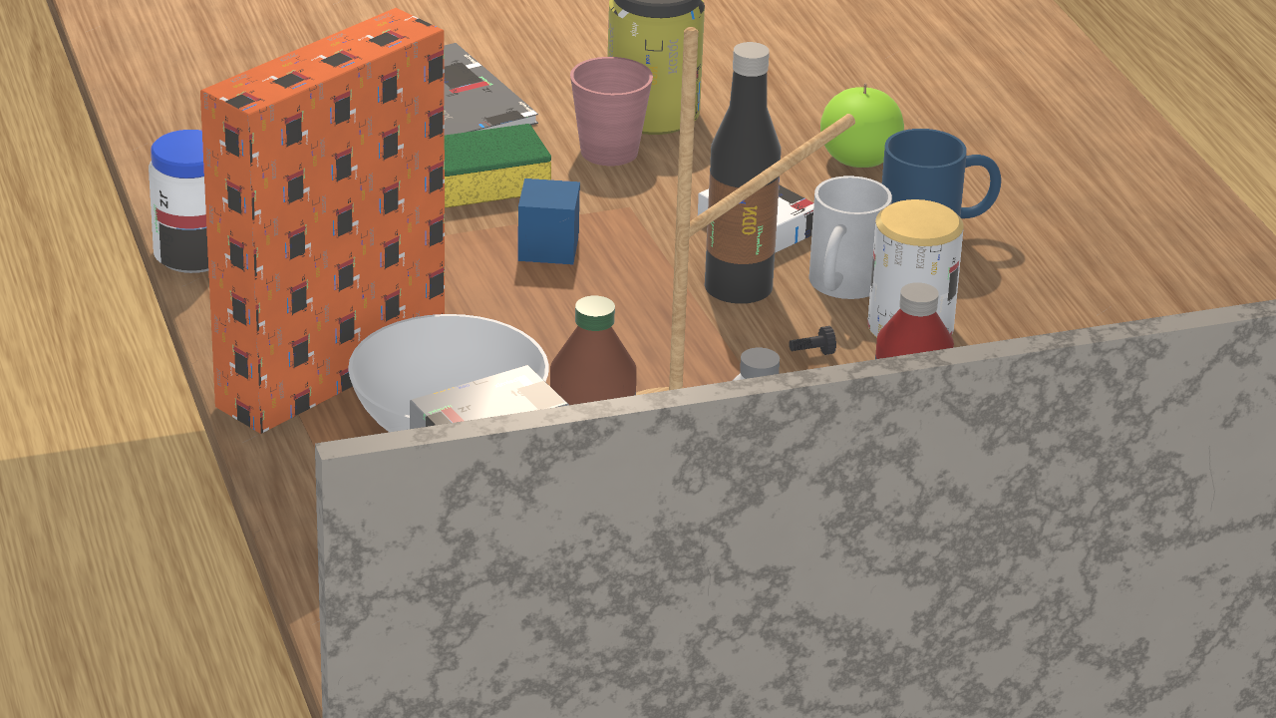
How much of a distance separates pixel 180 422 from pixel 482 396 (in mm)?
1984

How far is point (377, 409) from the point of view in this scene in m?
2.575

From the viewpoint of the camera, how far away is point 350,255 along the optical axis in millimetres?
2629

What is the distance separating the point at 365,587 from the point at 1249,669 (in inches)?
28.55

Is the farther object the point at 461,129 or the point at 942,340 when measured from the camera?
the point at 461,129

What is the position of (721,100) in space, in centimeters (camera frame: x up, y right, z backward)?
(25.0, 8.0, -314.6)

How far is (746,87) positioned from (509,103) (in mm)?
430

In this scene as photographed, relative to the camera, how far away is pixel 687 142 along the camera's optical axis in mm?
2494

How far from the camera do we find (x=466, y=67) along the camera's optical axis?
10.386 ft

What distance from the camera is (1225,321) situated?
7.573 feet

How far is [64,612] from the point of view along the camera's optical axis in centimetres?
394.7

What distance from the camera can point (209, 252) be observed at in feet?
8.477

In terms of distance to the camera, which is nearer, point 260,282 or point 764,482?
point 764,482

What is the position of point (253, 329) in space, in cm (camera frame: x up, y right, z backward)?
(2.3, -30.5, -258.2)

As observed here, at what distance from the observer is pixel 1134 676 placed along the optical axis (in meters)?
2.464

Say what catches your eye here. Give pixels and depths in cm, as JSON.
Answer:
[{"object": "bottle", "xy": [733, 166], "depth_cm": 275.8}, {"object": "box", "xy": [322, 210], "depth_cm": 258.3}]

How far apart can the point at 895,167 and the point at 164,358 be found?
1800 mm

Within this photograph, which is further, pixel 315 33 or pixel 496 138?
pixel 315 33
